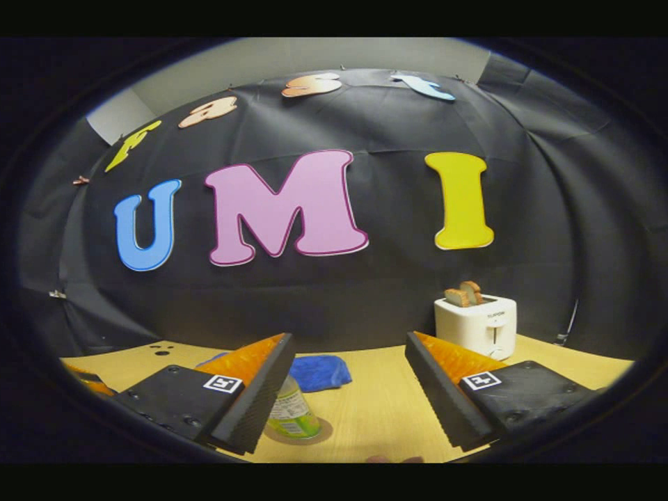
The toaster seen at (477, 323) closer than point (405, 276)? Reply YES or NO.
YES.
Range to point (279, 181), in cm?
48.9 centimetres.
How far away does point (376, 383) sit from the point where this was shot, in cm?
36.2 centimetres.
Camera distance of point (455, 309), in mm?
359 millimetres.
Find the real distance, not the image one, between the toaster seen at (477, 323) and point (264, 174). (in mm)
578 millimetres.
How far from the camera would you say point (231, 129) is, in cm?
49.2 centimetres.
